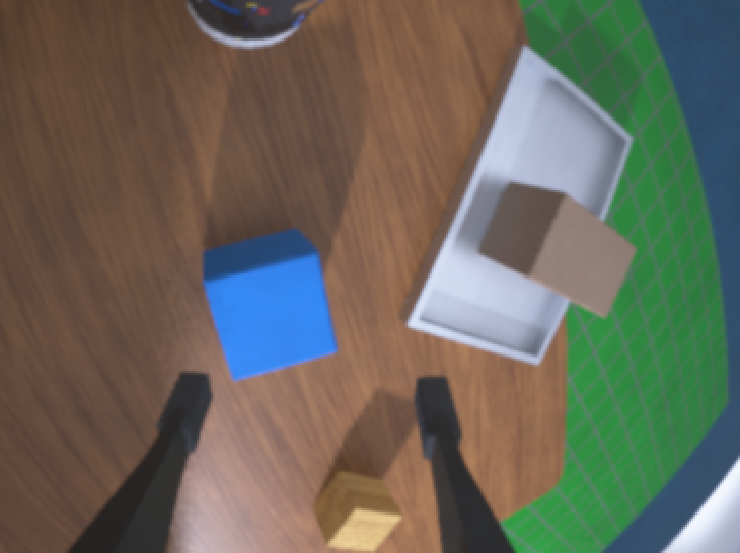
> farther from camera: the block @ (x=268, y=302) or the box @ (x=558, y=246)?
the box
> In this picture, how far from the camera is the tray @ (x=526, y=150)? Round it.
10 in
> Which is nearer to the camera, would you say: the cube @ (x=355, y=513) or the spot at pixel (x=359, y=61)?
the spot at pixel (x=359, y=61)
> i need the depth for the spot at pixel (x=351, y=533)
Round it.
10 in
> Quick one: depth of the spot at pixel (x=732, y=124)? Round it.
60 in
> What's the depth to the spot at pixel (x=380, y=55)? Round it.
8 in
> Compute the depth of the spot at pixel (x=526, y=169) in camera coordinates. Round it.
10 in
> The spot at pixel (x=738, y=217) farther than the spot at pixel (x=613, y=205) by? Round it.
56 in
